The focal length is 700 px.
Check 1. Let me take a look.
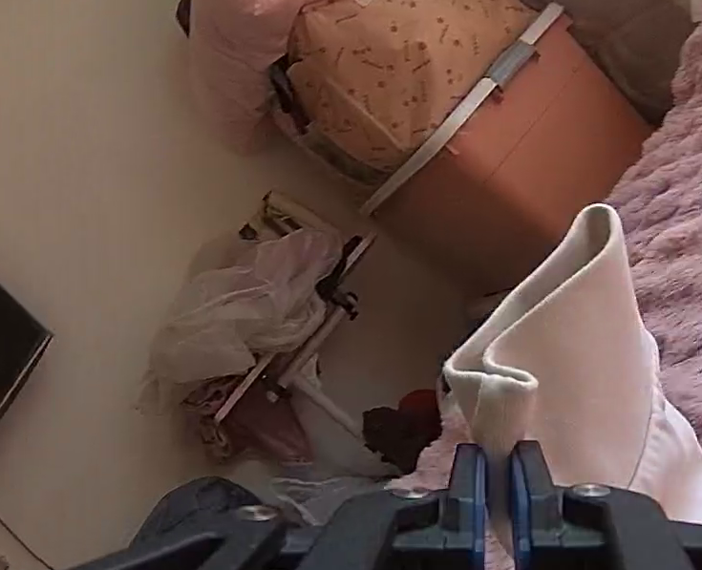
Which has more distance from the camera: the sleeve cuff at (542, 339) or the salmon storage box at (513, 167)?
The more distant is the salmon storage box.
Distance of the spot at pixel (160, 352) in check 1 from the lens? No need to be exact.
About 1.4 metres.
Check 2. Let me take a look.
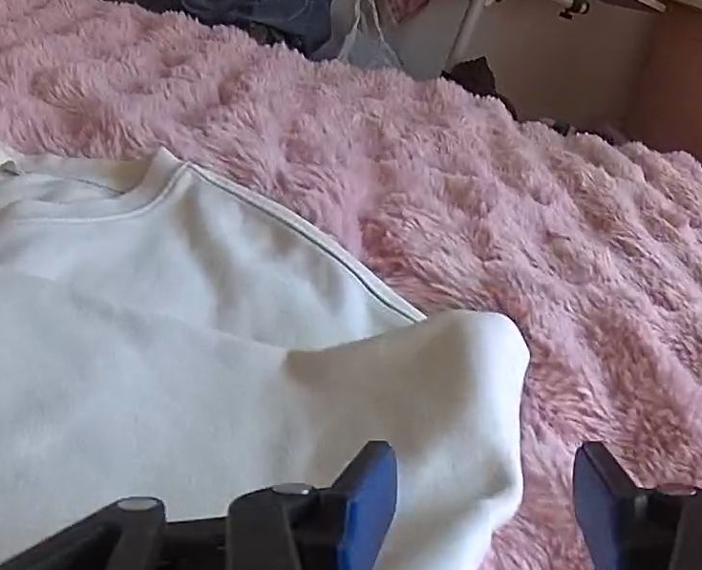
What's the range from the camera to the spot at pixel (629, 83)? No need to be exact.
Maybe 1.5 metres.
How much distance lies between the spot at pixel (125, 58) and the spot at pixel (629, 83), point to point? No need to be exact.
They're about 1.3 metres apart.
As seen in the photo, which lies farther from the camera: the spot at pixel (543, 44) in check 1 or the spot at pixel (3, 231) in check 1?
The spot at pixel (3, 231) in check 1, it's more distant.
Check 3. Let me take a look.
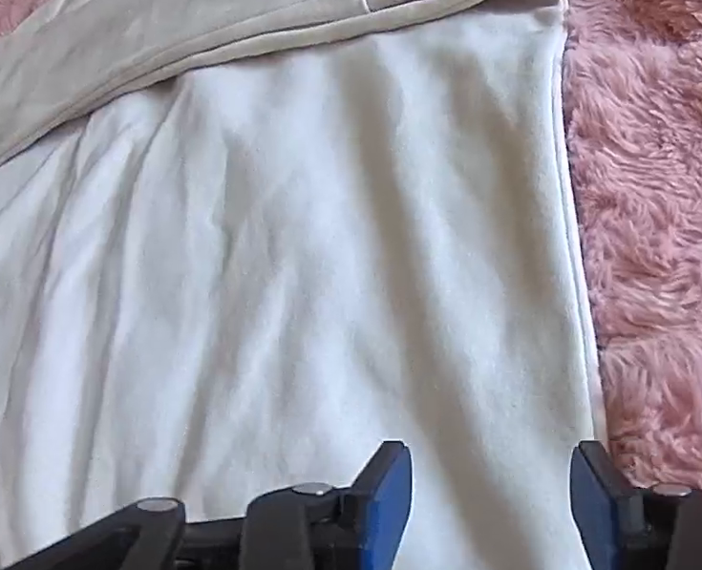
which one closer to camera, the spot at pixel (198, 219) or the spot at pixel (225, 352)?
The spot at pixel (225, 352) is nearer the lens.
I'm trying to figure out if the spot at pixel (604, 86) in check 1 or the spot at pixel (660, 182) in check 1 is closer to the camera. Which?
The spot at pixel (660, 182) in check 1 is nearer.
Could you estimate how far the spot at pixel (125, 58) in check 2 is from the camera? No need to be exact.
Close to 0.6 metres.
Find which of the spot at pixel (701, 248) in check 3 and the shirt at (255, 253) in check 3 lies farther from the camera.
It would be the shirt at (255, 253) in check 3.
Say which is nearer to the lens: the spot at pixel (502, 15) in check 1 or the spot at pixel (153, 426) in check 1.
The spot at pixel (502, 15) in check 1 is closer to the camera.
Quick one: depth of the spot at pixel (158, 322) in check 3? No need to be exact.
Roughly 0.3 metres.
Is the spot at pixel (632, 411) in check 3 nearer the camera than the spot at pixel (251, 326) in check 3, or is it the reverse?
The spot at pixel (632, 411) in check 3 is nearer.
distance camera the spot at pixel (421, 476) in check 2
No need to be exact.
About 0.2 metres from the camera.
